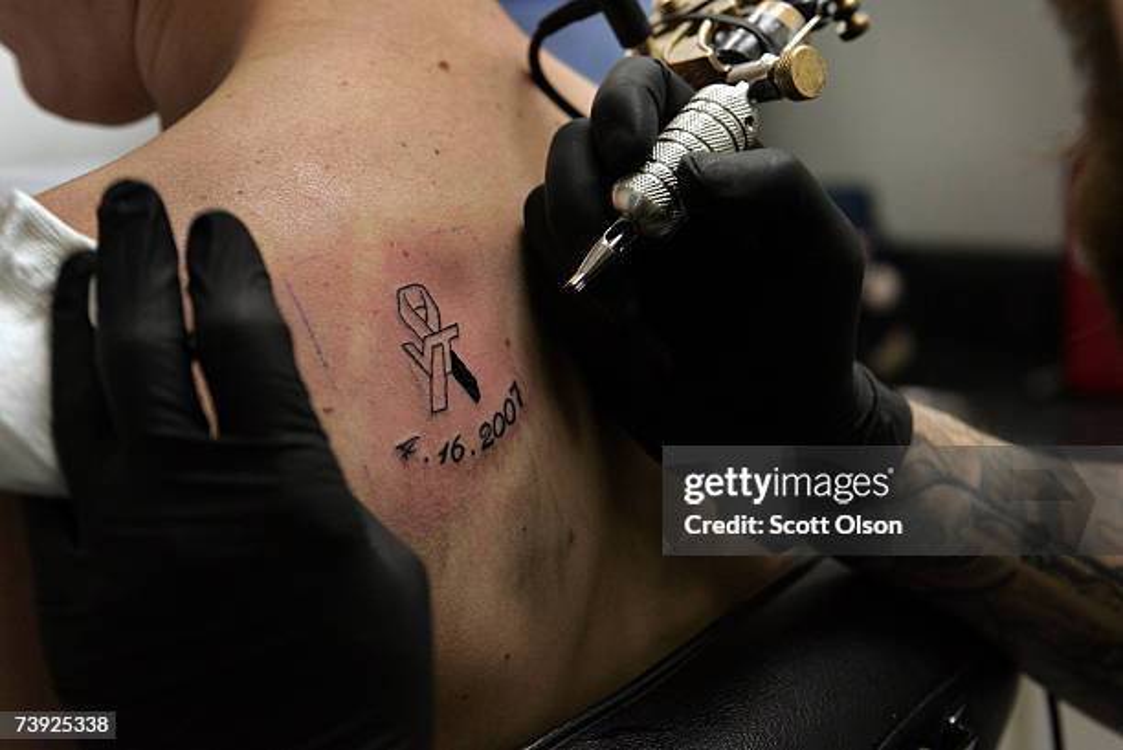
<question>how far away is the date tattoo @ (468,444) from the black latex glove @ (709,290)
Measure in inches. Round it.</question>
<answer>I get 4 inches.</answer>
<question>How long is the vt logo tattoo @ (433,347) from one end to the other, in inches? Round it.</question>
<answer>2 inches, roughly.</answer>
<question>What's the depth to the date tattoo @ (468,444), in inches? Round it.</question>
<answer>21 inches, roughly.</answer>
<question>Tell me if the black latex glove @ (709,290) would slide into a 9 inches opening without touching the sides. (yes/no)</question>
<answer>Yes</answer>
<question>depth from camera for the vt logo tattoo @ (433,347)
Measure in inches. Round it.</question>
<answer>About 21 inches.</answer>
